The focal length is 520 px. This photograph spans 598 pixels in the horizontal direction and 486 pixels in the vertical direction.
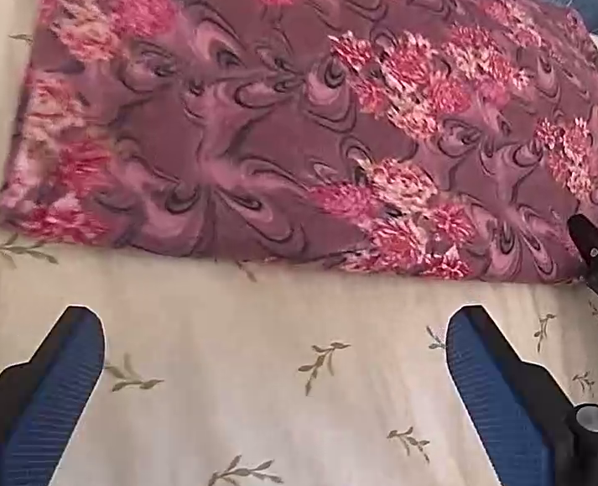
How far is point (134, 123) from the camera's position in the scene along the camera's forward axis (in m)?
0.170

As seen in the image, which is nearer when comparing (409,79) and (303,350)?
(303,350)

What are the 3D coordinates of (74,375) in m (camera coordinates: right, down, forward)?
(-0.045, 0.028, 0.095)

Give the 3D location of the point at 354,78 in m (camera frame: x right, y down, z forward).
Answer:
(0.025, -0.073, 0.223)

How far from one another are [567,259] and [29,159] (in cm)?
26.0

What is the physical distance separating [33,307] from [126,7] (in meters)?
0.113

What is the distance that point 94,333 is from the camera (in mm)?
106

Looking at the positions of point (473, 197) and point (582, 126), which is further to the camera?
point (582, 126)

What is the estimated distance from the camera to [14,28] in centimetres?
17.0

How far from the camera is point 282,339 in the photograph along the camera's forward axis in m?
0.181

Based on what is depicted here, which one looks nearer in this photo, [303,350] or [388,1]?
[303,350]

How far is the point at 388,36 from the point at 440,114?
0.149 ft

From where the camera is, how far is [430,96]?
23.7 cm

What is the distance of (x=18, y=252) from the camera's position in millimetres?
149

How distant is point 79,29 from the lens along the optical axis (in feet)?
0.523

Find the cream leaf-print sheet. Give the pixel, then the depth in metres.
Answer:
(217, 431), 0.163 metres

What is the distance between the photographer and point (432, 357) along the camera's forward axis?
20.7cm

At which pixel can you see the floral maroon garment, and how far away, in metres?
(301, 103), 0.208 metres

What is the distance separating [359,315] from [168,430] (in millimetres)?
84
